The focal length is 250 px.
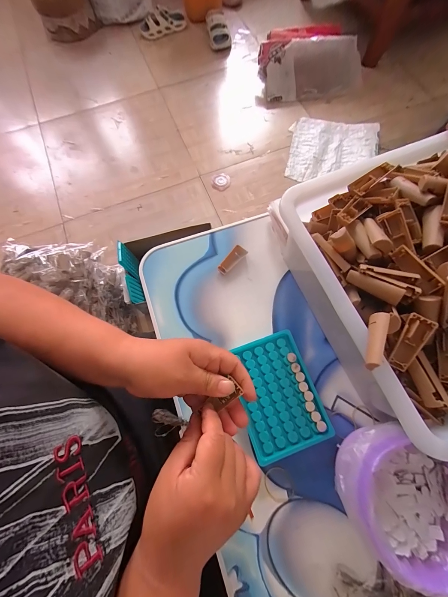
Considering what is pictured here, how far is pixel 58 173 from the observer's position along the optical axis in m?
1.112

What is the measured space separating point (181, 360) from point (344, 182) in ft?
0.873

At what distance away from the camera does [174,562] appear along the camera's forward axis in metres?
0.182

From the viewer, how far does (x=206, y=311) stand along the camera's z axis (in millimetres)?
345

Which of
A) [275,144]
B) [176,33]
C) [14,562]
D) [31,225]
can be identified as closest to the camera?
[14,562]

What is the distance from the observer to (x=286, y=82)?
3.853ft

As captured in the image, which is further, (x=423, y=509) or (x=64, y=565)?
(x=423, y=509)

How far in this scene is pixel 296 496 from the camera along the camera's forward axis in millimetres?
279

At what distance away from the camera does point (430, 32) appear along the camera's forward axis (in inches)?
50.15

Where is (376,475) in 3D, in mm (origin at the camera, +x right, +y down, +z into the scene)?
(144, 167, 231)

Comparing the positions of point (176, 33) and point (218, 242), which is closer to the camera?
point (218, 242)

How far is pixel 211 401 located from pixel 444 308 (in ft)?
0.767

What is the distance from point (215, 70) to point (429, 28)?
1.115 m

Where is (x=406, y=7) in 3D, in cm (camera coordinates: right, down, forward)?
(87.4, -139.2, 117.3)

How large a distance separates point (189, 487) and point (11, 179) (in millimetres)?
1485

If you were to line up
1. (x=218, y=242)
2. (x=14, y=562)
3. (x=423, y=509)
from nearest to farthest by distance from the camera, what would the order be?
(x=14, y=562) → (x=423, y=509) → (x=218, y=242)

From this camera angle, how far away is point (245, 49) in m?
1.310

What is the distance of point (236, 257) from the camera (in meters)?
0.368

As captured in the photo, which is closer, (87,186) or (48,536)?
(48,536)

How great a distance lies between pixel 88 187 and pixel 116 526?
1.184 m

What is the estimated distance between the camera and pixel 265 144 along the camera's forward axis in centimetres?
110.3

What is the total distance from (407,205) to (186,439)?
32.7cm

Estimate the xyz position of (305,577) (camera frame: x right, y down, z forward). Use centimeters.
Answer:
(8.6, 29.4, 25.9)
